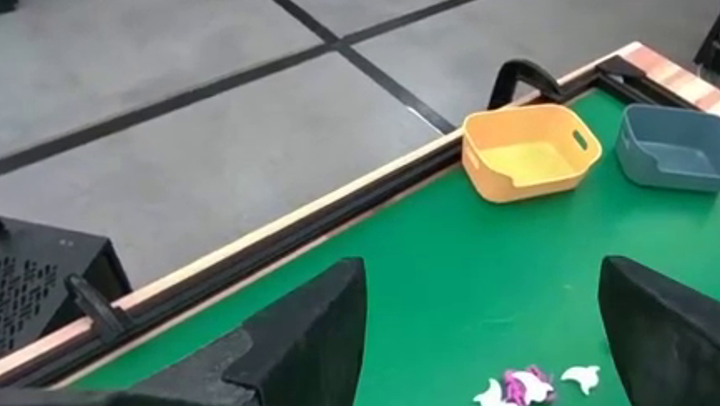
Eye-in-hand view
What's the depth to the point at 250,205? Use a full sentence.
The distance between the lens and the point at 250,205 is 183 centimeters.
Farther one, the point at 669,330 or the point at 160,95? Use a full sentence.
Between the point at 669,330 and the point at 160,95, the more distant from the lens is the point at 160,95.
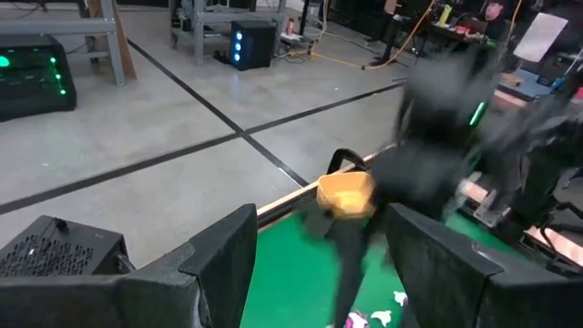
What's the depth to the point at 467,97? Use a full sentence.
The distance between the lens and the point at 467,97 is 23 centimeters.
Farther one, the point at 283,52 or the point at 81,92? Use a full sentence.
Between the point at 283,52 and the point at 81,92, the more distant from the lens is the point at 283,52.
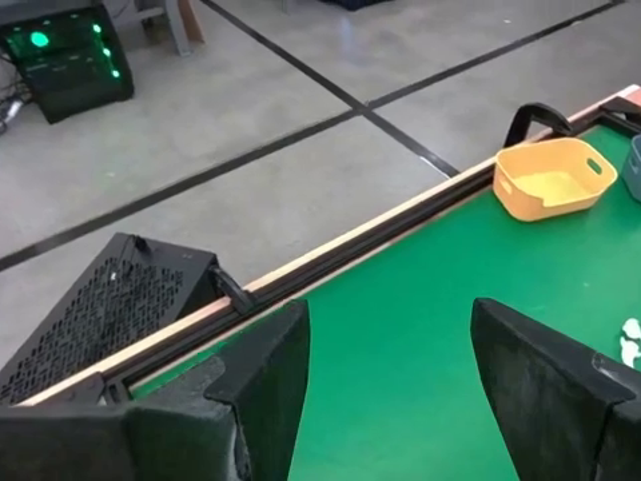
What's the depth to the point at 267,123? Use a full sentence.
The distance between the lens and the point at 267,123 is 243 centimeters.
Farther one, the point at 102,373 or the point at 54,60? Use a full sentence.
Between the point at 102,373 and the point at 54,60, the more distant from the lens is the point at 54,60.
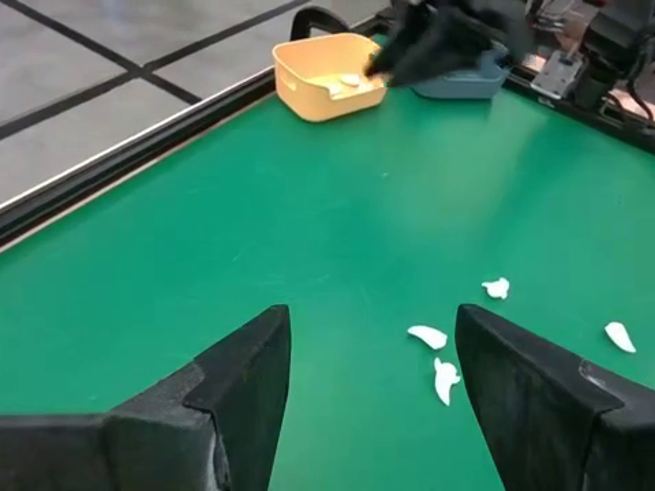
What's the depth to the point at 255,328? Use a full sentence.
The distance between the lens and the point at 255,328 is 9 centimeters.
Farther one, the point at 470,94 or the point at 264,351? Use a full sentence.
Between the point at 470,94 and the point at 264,351, the more distant from the lens is the point at 470,94.
